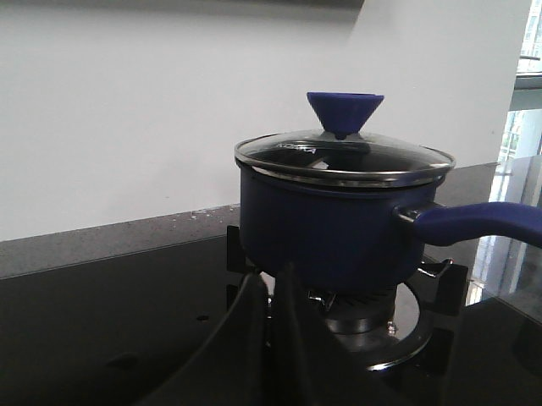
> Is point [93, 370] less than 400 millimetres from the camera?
Yes.
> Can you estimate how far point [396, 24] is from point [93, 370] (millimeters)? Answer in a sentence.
It comes to 608 millimetres.
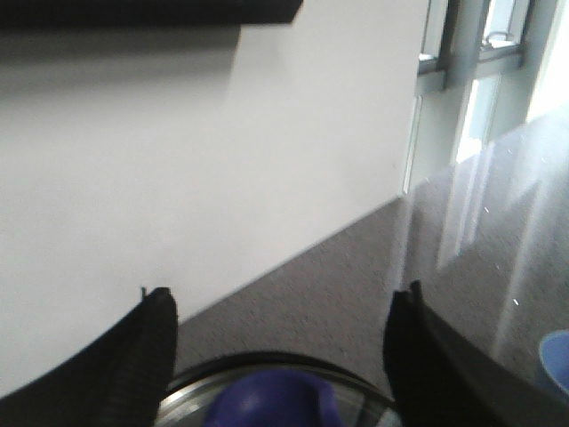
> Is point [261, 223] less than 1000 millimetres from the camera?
Yes.
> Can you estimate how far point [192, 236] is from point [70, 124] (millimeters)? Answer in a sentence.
It comes to 175 millimetres.
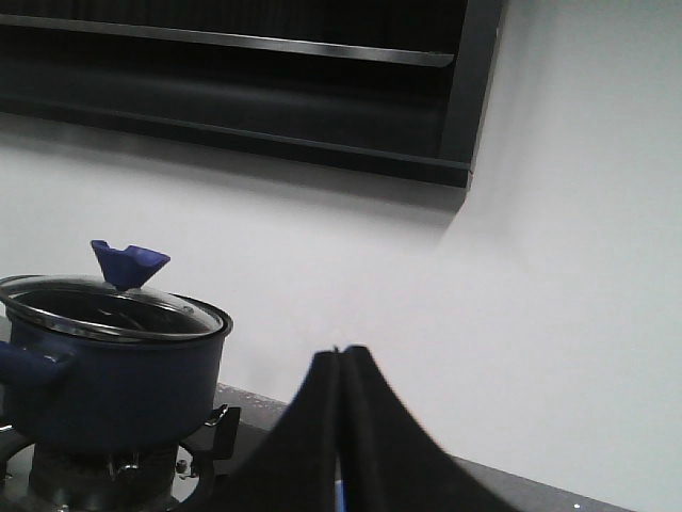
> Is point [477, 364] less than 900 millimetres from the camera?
Yes.
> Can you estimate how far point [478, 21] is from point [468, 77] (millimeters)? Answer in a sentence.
It comes to 54 millimetres.
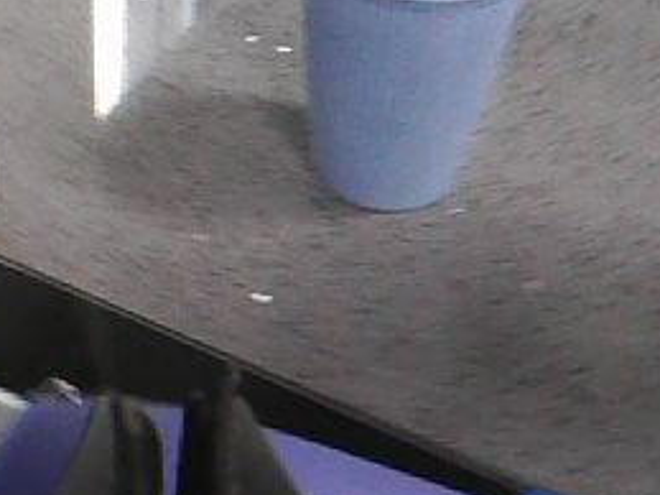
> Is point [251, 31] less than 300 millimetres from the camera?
No.
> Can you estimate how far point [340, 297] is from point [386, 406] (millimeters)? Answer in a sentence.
It comes to 50 millimetres.
